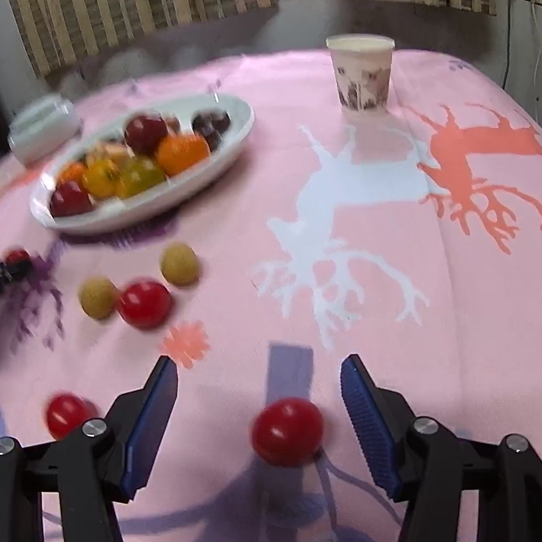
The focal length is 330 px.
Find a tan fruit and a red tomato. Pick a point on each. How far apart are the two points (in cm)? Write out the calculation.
Tan fruit: pixel (179, 265), depth ≈ 20.4 cm
Red tomato: pixel (287, 428), depth ≈ 12.3 cm
Offset in the image plane ≈ 9.2 cm
Depth offset = 20.4 - 12.3 = 8.1 cm
Straight-line distance = √(offset in the image plane² + depth offset²) = √(9.2² + 8.1²) = 12.3 cm
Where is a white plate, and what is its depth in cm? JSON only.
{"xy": [114, 213], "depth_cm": 22.6}
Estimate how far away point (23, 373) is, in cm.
18.9
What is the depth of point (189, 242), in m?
0.240
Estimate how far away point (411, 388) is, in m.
0.143
